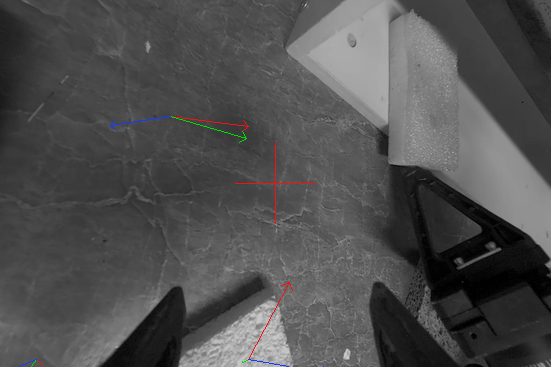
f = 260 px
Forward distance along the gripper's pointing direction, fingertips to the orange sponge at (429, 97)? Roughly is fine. Around 15 centimetres.
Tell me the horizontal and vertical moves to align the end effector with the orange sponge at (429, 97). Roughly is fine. 13 centimetres right / 3 centimetres up.
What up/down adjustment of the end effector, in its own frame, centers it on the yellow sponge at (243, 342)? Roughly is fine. 6 centimetres down.
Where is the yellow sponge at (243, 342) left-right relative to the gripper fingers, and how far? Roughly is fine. 2 centimetres left.
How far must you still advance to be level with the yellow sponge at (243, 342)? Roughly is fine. Around 2 centimetres.
